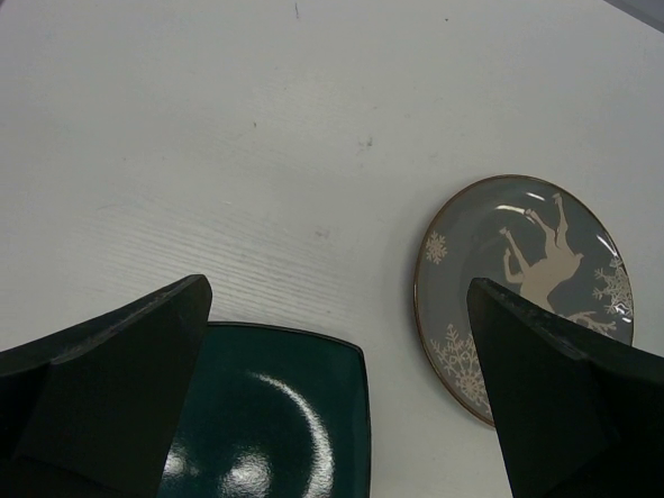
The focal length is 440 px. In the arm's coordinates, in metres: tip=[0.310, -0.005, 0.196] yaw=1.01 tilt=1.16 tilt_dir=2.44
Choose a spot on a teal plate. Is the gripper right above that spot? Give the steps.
Teal plate: at (275, 416)
Spot straight below the gripper: (271, 320)
Gap right in the image ~ 0.003 m
Gap up in the image ~ -0.063 m
Image right, in the arm's axes = (cos(yaw), sin(yaw)) = (cos(1.01), sin(1.01)) = (0.532, 0.847)
Image up, in the arm's axes = (-sin(yaw), cos(yaw)) = (-0.847, 0.532)
Move = gap right * image right + gap up * image up = 0.003 * (0.532, 0.847) + (-0.063) * (-0.847, 0.532) = (0.055, -0.031) m
Goal = tip + move = (0.310, -0.005) + (0.055, -0.031) = (0.365, -0.036) m
Distance to move = sqrt(0.055**2 + (-0.031)**2) = 0.063 m
Lined up (within 0.02 m)? 0.063 >= 0.02, so no
